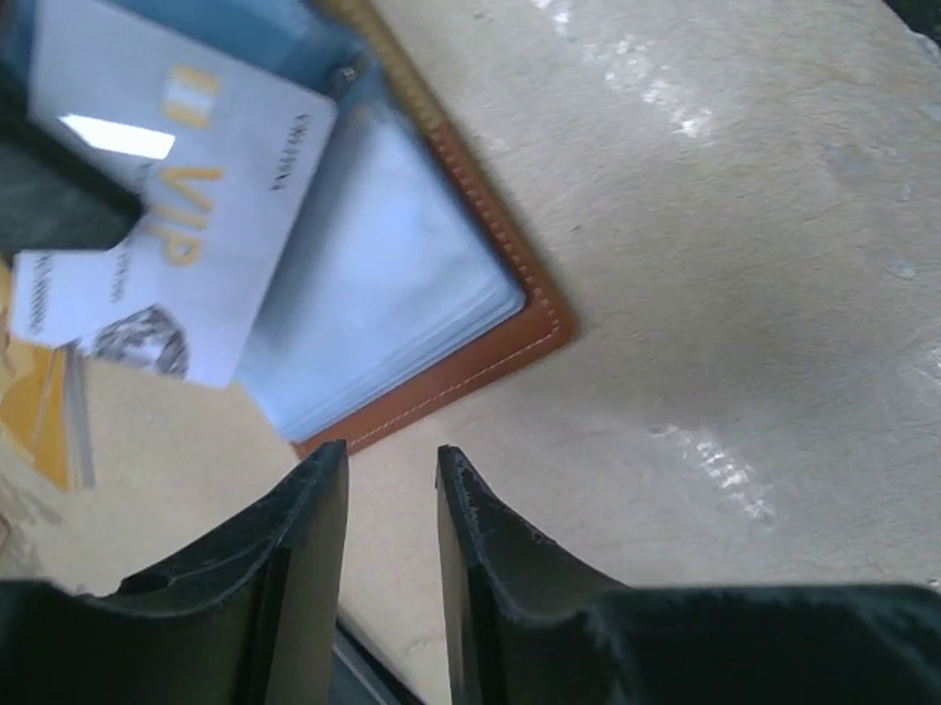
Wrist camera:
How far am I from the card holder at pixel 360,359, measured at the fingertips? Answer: about 3.4 cm
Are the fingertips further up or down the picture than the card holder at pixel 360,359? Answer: down
